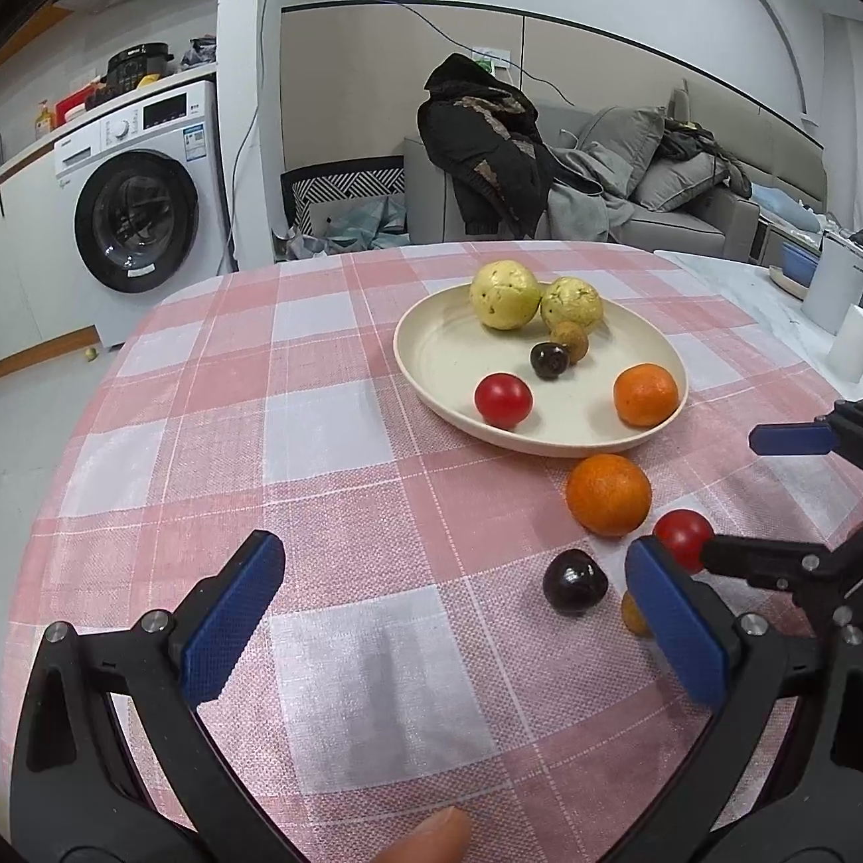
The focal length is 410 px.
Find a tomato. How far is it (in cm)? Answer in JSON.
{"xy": [503, 397], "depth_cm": 21.6}
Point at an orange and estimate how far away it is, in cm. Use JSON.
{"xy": [606, 492], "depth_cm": 16.2}
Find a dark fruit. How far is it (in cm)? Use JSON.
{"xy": [573, 582], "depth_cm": 14.3}
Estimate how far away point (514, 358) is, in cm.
28.5
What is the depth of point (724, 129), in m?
1.616
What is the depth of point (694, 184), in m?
1.295
